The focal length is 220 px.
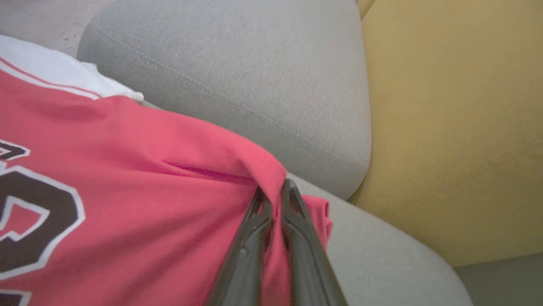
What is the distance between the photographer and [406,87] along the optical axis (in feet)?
1.614

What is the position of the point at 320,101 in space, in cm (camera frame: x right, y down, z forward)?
(9.1, -9.6, 41.1)

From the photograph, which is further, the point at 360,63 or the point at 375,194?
the point at 360,63

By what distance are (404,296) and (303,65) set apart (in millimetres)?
406

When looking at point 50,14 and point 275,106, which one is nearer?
point 275,106

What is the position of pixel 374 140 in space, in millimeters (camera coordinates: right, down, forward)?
(235, -29, 494)

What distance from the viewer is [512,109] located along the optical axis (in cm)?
27.0

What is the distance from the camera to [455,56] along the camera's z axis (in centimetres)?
40.2

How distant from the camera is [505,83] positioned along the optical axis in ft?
0.955

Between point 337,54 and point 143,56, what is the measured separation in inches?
17.18

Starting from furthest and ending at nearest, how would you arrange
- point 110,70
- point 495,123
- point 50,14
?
point 50,14 > point 110,70 > point 495,123

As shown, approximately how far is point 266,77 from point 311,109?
95 mm

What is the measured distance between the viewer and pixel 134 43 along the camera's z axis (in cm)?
32.5

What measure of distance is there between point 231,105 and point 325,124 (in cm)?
16.9

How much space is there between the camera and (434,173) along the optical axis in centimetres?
33.7

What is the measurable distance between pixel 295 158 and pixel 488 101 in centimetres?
29.4

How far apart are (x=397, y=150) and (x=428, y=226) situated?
0.147 m

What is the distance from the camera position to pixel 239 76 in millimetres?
360

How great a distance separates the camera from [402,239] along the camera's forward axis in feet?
0.996

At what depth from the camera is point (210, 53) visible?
1.173 ft

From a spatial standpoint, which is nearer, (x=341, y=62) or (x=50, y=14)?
(x=341, y=62)

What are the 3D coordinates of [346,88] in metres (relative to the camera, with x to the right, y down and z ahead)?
(0.164, -0.141, 0.485)

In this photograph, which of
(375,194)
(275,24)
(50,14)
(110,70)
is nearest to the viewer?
(110,70)
